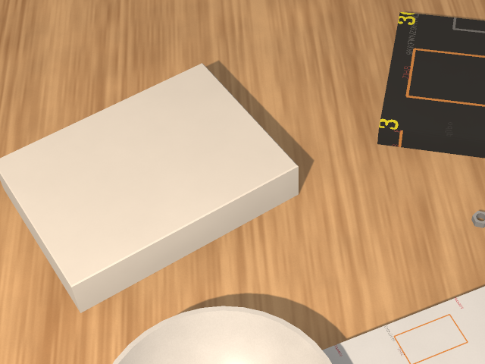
**distance from camera to the nut at (477, 221)? Use millimeters.**
588 mm

**which is deeper the box at (145, 183) or pixel (407, 43)**
pixel (407, 43)

**Give me the range from the camera to pixel (122, 337). Use millimeters.**
552 mm

